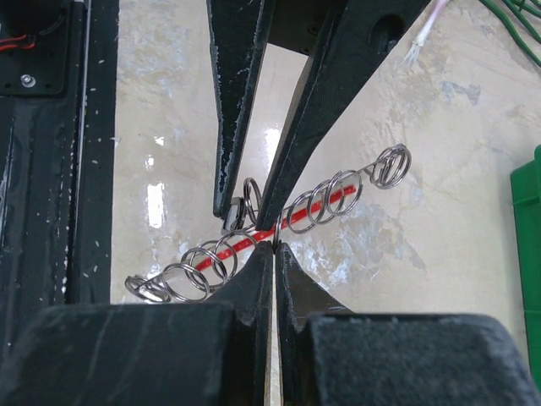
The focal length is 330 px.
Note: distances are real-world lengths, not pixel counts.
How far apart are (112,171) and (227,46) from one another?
314 millimetres

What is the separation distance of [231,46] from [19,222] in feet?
1.138

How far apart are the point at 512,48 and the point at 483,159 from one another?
18.9 cm

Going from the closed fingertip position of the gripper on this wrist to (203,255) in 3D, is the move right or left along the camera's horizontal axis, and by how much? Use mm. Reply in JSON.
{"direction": "left", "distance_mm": 76}

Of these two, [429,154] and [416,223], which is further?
[429,154]

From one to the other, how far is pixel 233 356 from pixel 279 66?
0.422 metres

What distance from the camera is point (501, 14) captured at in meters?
0.476

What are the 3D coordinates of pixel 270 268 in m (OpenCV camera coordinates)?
(-0.002, 0.020, 0.110)

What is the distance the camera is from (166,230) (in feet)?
1.150

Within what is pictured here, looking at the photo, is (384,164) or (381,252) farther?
(384,164)

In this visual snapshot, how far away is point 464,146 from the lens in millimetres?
421

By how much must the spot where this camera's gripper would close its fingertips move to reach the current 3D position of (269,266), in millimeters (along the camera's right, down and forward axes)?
(-1, 2, -37)

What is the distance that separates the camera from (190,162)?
372 millimetres

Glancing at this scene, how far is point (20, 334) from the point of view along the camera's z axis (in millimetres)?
307

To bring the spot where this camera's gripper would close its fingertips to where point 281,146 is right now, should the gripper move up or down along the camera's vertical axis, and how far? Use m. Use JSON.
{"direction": "up", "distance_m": 0.039}

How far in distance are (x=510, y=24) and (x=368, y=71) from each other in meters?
0.542

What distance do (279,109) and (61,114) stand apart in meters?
0.245

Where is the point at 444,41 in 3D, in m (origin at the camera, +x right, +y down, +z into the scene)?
(0.233, -0.232, 0.458)

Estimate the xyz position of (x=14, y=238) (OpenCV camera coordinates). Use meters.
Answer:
(-0.260, 0.030, 0.325)

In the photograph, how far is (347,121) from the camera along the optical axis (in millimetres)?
408

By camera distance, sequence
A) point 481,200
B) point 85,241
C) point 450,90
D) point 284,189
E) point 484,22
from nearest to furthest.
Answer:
point 284,189 → point 85,241 → point 481,200 → point 450,90 → point 484,22

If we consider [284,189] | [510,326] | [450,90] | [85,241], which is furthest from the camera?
[450,90]

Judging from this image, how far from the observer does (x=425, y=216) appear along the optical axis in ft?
1.282

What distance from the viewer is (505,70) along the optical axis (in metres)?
0.459

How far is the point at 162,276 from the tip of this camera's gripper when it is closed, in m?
0.225

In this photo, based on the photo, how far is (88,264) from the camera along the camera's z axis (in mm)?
334

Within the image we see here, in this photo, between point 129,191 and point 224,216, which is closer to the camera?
point 224,216
